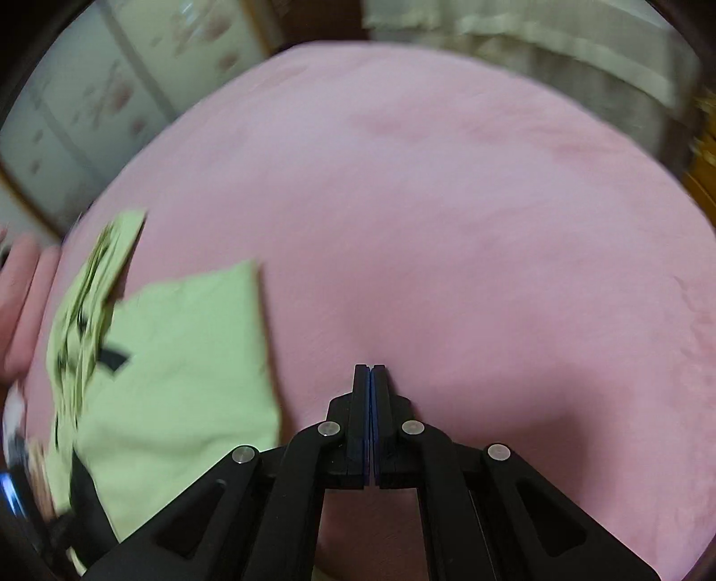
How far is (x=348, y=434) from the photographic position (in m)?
0.071

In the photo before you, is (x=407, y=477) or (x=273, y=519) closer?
(x=273, y=519)

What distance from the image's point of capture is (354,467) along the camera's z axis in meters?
0.060

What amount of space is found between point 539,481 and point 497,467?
12 mm

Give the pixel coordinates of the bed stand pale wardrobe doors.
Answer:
(112, 98)

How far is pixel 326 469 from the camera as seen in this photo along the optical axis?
0.060 metres

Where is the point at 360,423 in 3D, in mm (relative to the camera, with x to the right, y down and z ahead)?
(-1, 35, 74)

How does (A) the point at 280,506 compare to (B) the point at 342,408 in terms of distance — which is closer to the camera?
(A) the point at 280,506

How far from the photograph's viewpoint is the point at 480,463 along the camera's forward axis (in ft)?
0.197

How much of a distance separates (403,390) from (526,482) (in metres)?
0.062

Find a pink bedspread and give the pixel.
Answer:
(447, 246)

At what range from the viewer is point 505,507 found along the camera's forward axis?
4.1 centimetres

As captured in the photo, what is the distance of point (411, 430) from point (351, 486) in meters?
0.023

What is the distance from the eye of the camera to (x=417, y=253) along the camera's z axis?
13.2 cm

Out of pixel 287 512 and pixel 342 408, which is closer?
pixel 287 512

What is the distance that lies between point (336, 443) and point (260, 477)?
2.3cm

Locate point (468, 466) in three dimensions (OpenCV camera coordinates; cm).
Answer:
(2.8, 4.3, 5.9)

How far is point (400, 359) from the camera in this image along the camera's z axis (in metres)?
0.111

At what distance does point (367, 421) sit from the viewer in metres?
0.078
